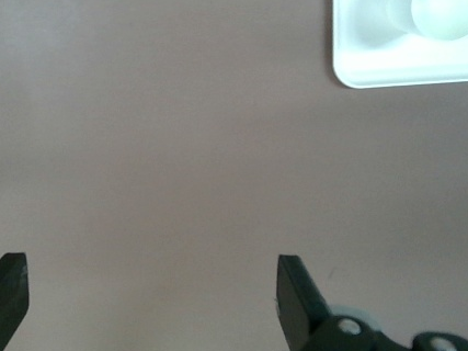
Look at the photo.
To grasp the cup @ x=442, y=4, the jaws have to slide right.
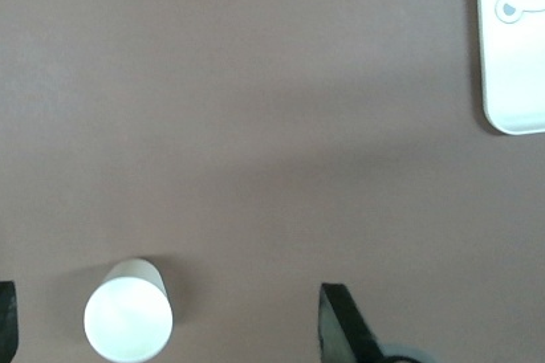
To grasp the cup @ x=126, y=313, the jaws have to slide left.
